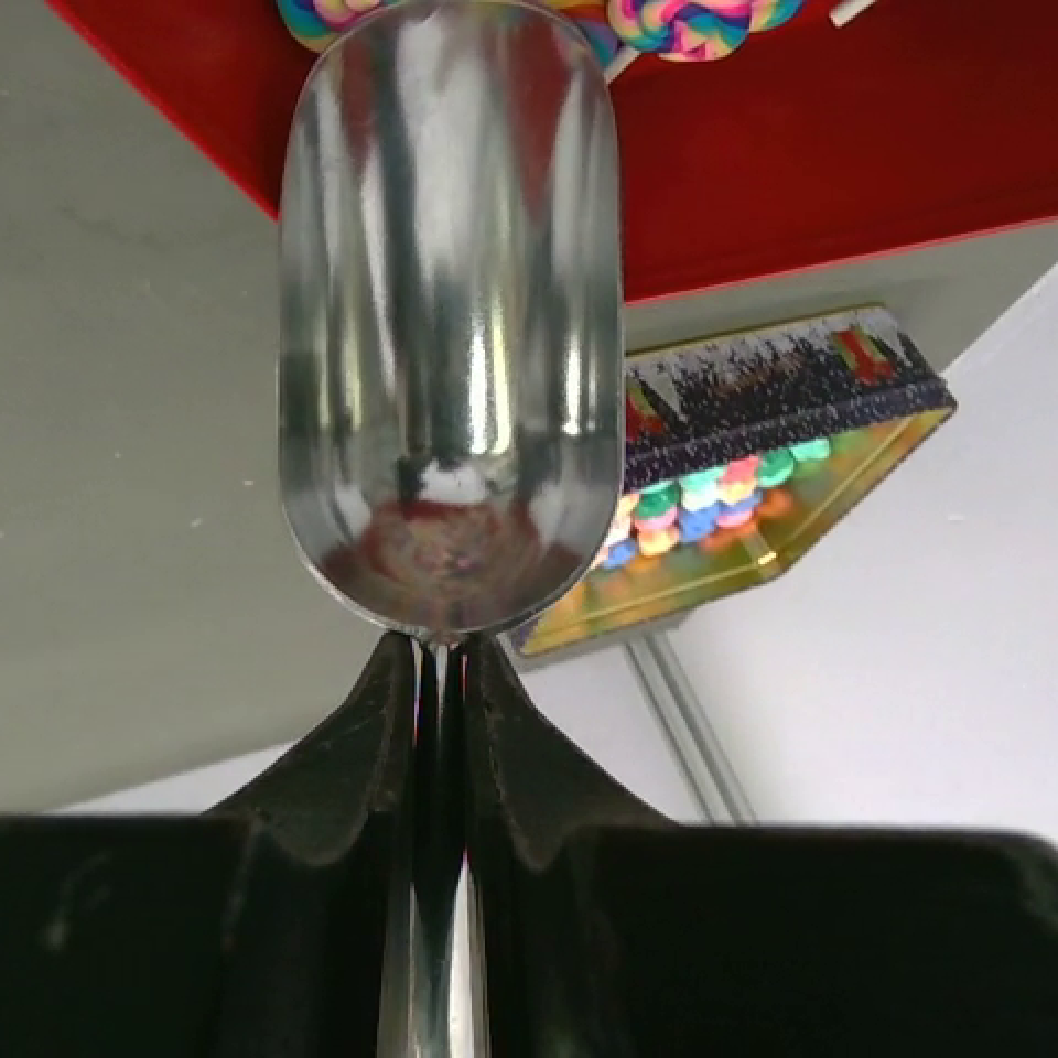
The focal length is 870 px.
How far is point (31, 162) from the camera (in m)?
0.18
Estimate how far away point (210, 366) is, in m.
0.26
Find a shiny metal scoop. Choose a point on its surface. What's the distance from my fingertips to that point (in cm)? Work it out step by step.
Where the fingertips would meet: pixel (445, 653), depth: about 14.9 cm
Shiny metal scoop: pixel (455, 347), depth: about 11.4 cm
Forward = object depth - fingertip depth = 11.4 - 14.9 = -3.5 cm
Right of the fingertips: about 0.2 cm
Down from the fingertips: about -4.5 cm
Distance = sqrt(forward^2 + right^2 + down^2) = sqrt((-3.5)^2 + 0.2^2 + (-4.5)^2) = 5.7 cm
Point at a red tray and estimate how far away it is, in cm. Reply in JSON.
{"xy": [940, 120], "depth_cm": 16.5}
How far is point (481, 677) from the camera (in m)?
0.12
